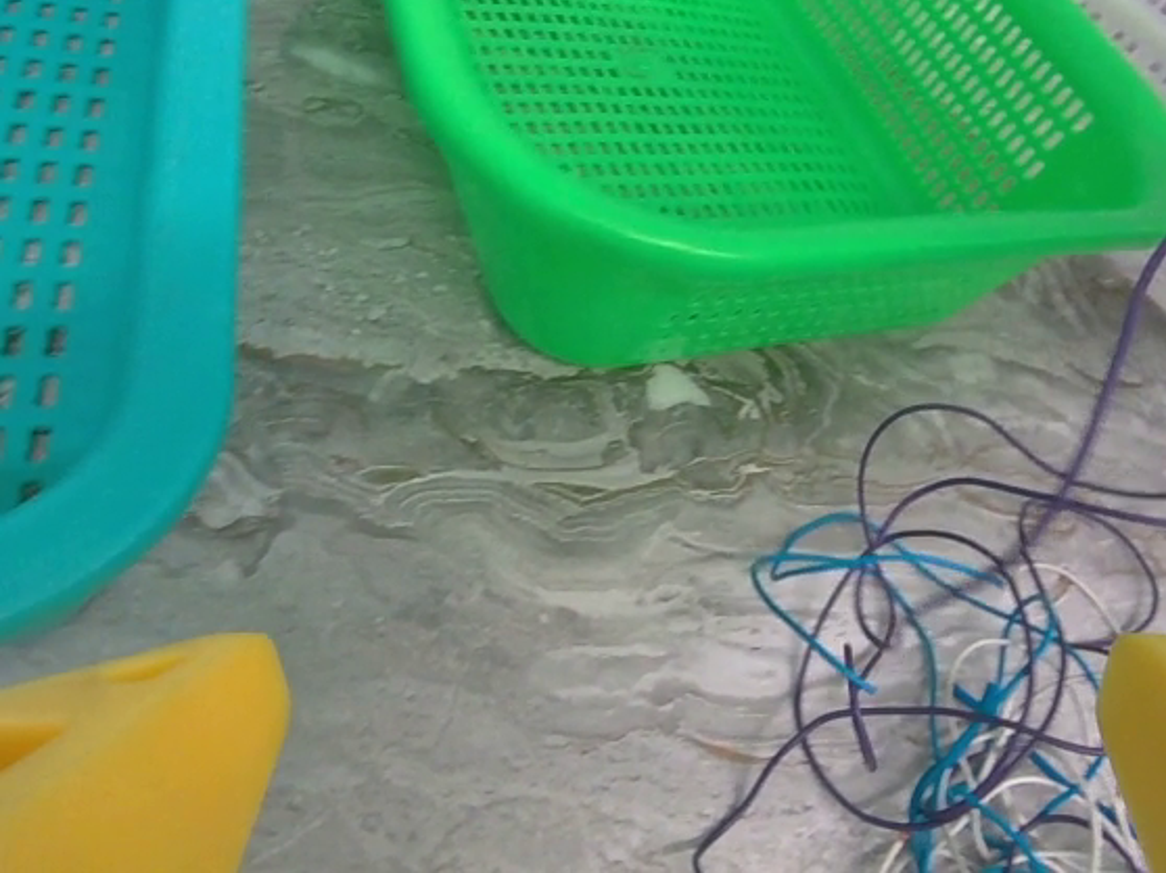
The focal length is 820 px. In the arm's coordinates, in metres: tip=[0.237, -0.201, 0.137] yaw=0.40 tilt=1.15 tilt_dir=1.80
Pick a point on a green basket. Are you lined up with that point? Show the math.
Green basket: pixel (690, 299)
Going straight down, the gripper lands at: (504, 847)
Error right in the picture ≈ 0.023 m
Error up in the picture ≈ 0.122 m
Picture right, in the arm's axes = (cos(yaw), sin(yaw)) = (cos(0.40), sin(0.40)) = (0.921, 0.389)
Picture up, in the arm's axes = (-sin(yaw), cos(yaw)) = (-0.389, 0.921)
Move = error right * picture right + error up * picture up = 0.023 * (0.921, 0.389) + 0.122 * (-0.389, 0.921) = (-0.026, 0.121) m
Target = tip + move = (0.237, -0.201) + (-0.026, 0.121) = (0.211, -0.080) m
Length of the move = sqrt((-0.026)^2 + 0.121^2) = 0.124 m
Lined up (within 0.02 m)? 0.124 >= 0.02, so no
